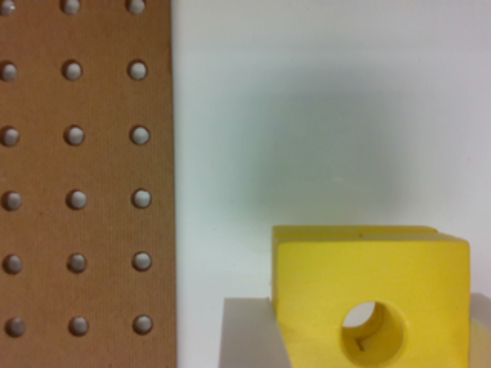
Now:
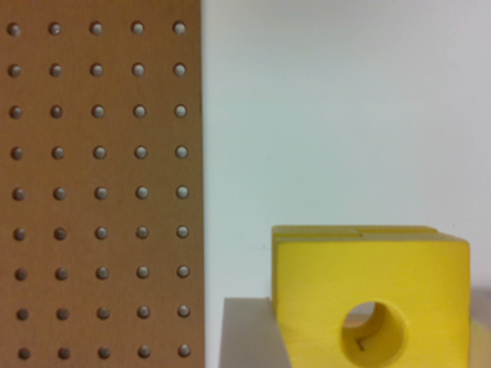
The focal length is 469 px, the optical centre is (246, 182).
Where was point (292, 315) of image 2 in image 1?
moved
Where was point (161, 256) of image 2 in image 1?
[109, 301]
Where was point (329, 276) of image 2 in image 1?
moved
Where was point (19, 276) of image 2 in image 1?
out of view
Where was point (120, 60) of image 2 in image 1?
out of view
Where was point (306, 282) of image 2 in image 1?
moved
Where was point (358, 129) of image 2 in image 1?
[418, 98]
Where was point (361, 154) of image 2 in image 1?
[422, 137]
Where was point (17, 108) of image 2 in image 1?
out of view
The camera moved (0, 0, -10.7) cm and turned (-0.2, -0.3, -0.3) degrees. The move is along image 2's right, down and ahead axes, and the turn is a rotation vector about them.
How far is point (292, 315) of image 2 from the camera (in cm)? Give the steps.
In image 1: it moved, so can't triangulate
Estimated depth ≈ 11.6 cm
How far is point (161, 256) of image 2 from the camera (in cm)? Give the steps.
In image 1: (109, 301)
Lens distortion: small
With the camera's turn undone = (109, 301) rotated by (0.2, 0.3, 0.3) degrees = (111, 298)
Parallax in x = 111 - 161 = -50 px
Pixels from centre = 111 - 246 = -135 px
Depth = (focal length × move right - pixels from centre × move ahead) / parallax = (469 × 0 - (-135) × (-10.7)) / (-50) = (0 - 1444.5) / (-50) = -1444.5 / (-50) = 28.9 cm
